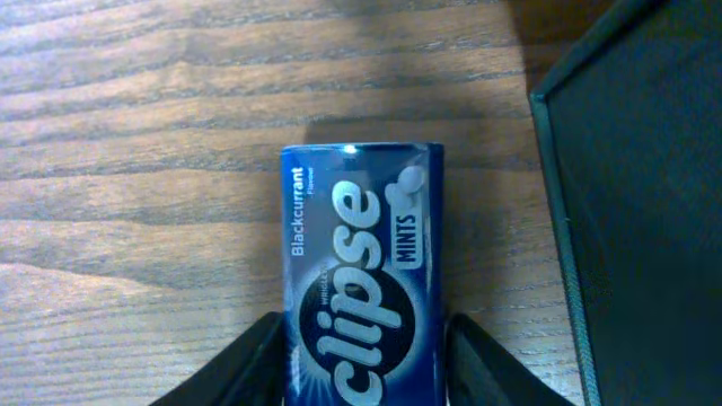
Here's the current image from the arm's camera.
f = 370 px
- What's the distance from my viewpoint to point (420, 306), in m? No need to be exact.
- 0.08 m.
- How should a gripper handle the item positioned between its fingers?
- It should hold the item by its opposite sides with gentle, even pressure to avoid denting it.
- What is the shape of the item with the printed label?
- It has a roughly rectangular shape.
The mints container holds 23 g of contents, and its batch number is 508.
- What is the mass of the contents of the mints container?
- The contents of the mints container have a mass of 23 g.
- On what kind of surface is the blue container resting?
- The blue container is resting on a surface with a wood-grain pattern.
